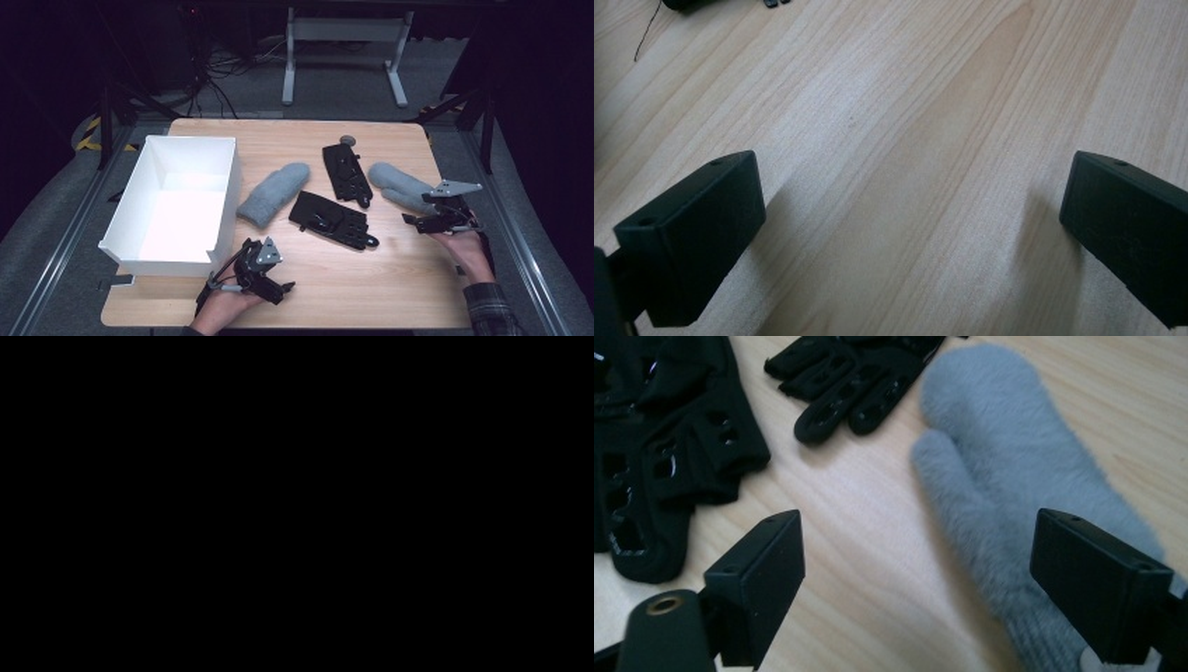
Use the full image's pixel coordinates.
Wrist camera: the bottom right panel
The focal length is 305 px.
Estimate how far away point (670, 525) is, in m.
0.15
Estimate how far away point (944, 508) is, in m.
0.16
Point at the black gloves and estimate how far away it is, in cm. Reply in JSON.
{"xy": [852, 378], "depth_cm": 19.7}
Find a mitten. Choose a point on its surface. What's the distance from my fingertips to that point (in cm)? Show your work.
Where the fingertips would meet: at (914, 526), depth ~ 11.2 cm
Mitten: at (1016, 496), depth ~ 14.7 cm
Ahead = object depth - fingertip depth = 14.7 - 11.2 = 3.5 cm
Right of the fingertips ~ 5.2 cm
Down from the fingertips ~ -1.2 cm
Distance = sqrt(ahead**2 + right**2 + down**2) = sqrt(3.5**2 + 5.2**2 + (-1.2)**2) = 6.4 cm
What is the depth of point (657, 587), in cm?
14.4
